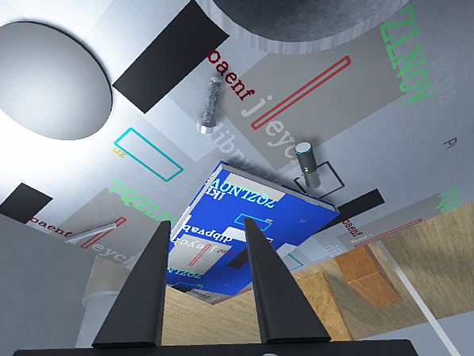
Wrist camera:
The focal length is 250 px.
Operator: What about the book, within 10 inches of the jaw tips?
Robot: yep
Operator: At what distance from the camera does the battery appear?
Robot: Around 8.7 inches.
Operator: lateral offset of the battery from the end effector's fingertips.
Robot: That's 3.7 inches to the right.
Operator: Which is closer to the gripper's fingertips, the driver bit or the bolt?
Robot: It's the bolt that's closer.
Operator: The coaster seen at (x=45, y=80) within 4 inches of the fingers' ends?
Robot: nope
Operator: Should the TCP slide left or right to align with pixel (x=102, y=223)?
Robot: The answer is left.
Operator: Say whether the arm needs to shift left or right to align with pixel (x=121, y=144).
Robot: Going by the photo, left.
